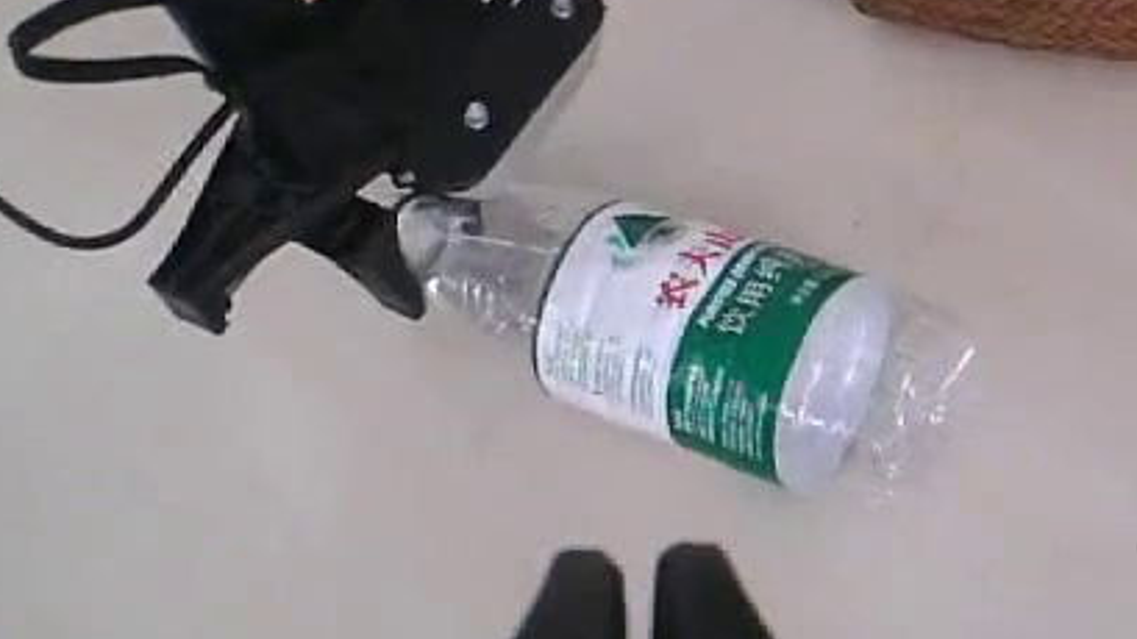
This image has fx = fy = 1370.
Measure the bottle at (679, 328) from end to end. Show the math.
Real span ≈ 18.4 cm
Opposite edges: (401, 225), (944, 426)
Span in the image = √((944 − 401)² + (426 − 225)²) = 579 px
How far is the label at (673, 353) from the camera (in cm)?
41.0
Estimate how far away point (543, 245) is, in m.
0.43
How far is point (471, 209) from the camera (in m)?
0.45
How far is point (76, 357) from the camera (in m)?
0.58
